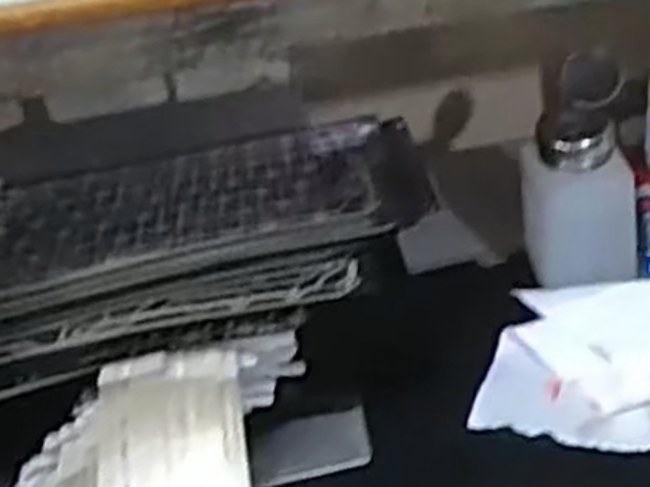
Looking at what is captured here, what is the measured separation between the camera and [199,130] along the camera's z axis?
1.974 ft

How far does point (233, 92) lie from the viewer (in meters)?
0.590

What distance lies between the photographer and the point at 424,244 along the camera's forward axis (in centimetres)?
61.7

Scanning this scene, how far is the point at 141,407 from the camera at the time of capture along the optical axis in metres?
0.470

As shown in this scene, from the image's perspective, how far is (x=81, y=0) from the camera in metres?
0.367

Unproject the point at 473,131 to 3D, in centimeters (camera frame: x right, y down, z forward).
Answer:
(10.9, -8.2, 76.3)

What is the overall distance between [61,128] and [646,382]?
13.14 inches

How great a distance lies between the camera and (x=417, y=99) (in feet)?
2.440

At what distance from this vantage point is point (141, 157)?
60.4cm

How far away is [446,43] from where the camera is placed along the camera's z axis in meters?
0.741

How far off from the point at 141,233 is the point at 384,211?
0.117 meters

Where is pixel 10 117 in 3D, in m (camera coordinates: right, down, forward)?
(-0.162, -0.068, 0.581)

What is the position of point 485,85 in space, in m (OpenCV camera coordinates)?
(0.117, -0.116, 0.756)

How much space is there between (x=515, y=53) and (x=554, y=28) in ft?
0.113

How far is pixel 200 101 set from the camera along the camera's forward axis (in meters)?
0.598

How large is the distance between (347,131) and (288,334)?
13.4cm
